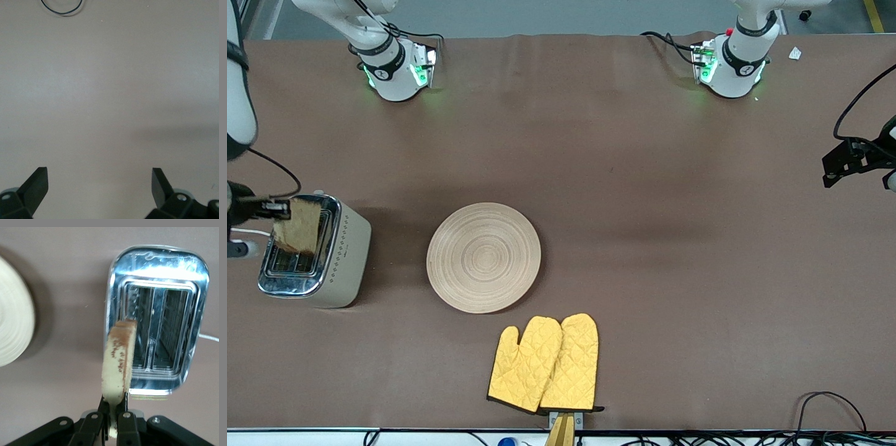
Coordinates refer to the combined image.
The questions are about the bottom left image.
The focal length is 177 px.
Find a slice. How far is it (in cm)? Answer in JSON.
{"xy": [117, 364], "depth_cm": 13.0}
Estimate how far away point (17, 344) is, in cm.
44.4
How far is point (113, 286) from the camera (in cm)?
25.9
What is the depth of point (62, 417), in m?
0.112
